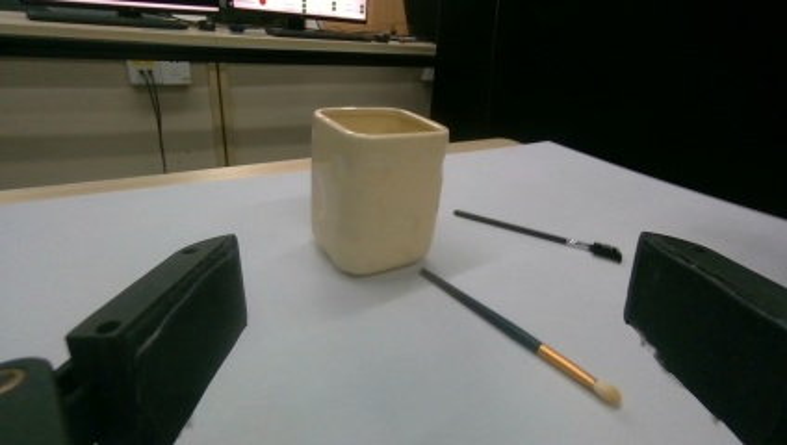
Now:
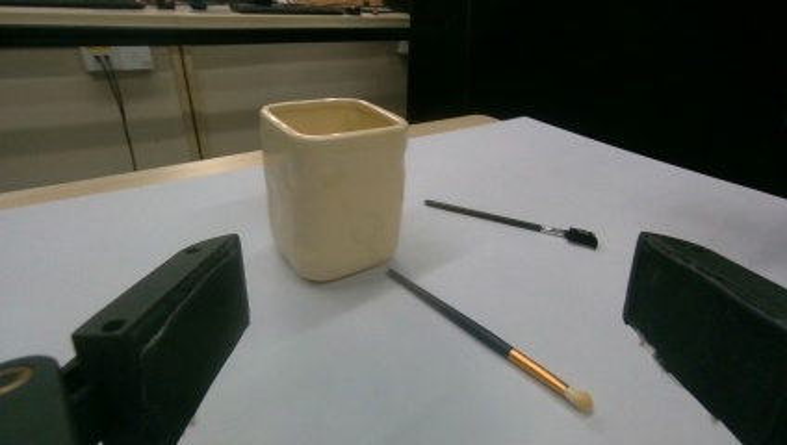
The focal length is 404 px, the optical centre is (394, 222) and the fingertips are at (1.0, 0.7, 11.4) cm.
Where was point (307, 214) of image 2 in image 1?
[351, 207]
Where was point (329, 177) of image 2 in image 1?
[376, 174]
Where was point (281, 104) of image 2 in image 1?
[331, 109]
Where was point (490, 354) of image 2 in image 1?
[520, 349]
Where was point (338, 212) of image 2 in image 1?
[381, 208]
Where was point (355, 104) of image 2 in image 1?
[397, 113]
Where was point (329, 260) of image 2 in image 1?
[367, 255]
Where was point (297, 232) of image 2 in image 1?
[341, 226]
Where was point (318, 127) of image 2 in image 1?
[366, 129]
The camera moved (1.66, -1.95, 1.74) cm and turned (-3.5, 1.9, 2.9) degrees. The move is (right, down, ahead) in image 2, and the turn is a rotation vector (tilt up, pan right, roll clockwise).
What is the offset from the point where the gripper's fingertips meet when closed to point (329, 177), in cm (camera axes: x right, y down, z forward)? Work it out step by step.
Match in image 1: (376, 174)
Lens distortion: small
Without the rotation = (376, 174) rotated by (3.5, -1.9, -2.9) degrees = (359, 150)
Shift in x = 359 - 329 = 30 px
Pixels from centre = 359 - 394 = -35 px
Depth = (focal length * move right - pixels from centre * move ahead) / shift = (404 * 1.66 - (-35) * 1.74) / 30 = (670.64 - (-60.9)) / 30 = 731.54 / 30 = 24.4 cm
Right of the camera = (x - centre x) * depth / focal length = (329 - 394) * 24.4 / 404 = -3.9 cm
Down from the camera = (y - centre y) * depth / focal length = (177 - 222) * 24.4 / 404 = -2.7 cm
From the fingertips = (right, down, depth) - fingertips = (-3.9, -2.7, 24.4) - (1.0, 0.7, 11.4) = (-4.9, -3.4, 13.0) cm
Is that point where the fingertips would close? no
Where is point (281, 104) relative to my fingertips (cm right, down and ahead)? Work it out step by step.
Match in image 1: (331, 109)
Lens distortion: small
Without the rotation = (331, 109) rotated by (3.5, -1.9, -2.9) degrees = (309, 85)
Shift in x = 309 - 281 = 28 px
Pixels from centre = 309 - 394 = -85 px
Depth = (focal length * move right - pixels from centre * move ahead) / shift = (404 * 1.66 - (-85) * 1.74) / 28 = (670.64 - (-147.9)) / 28 = 818.54 / 28 = 29.2 cm
Right of the camera = (x - centre x) * depth / focal length = (281 - 394) * 29.2 / 404 = -8.2 cm
Down from the camera = (y - centre y) * depth / focal length = (104 - 222) * 29.2 / 404 = -8.5 cm
From the fingertips = (right, down, depth) - fingertips = (-8.2, -8.5, 29.2) - (1.0, 0.7, 11.4) = (-9.2, -9.2, 17.8) cm
Is that point where the fingertips would close? no
